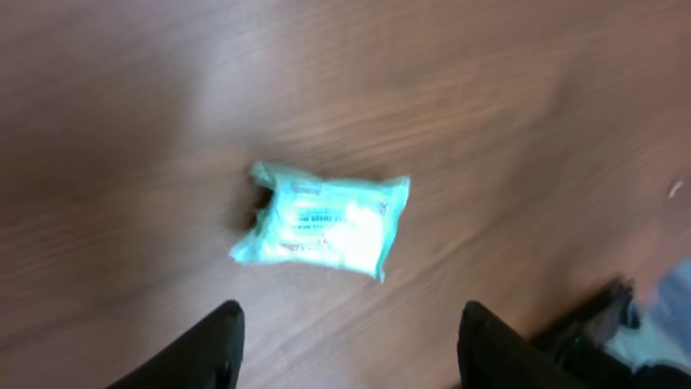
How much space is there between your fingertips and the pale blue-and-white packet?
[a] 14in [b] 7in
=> b
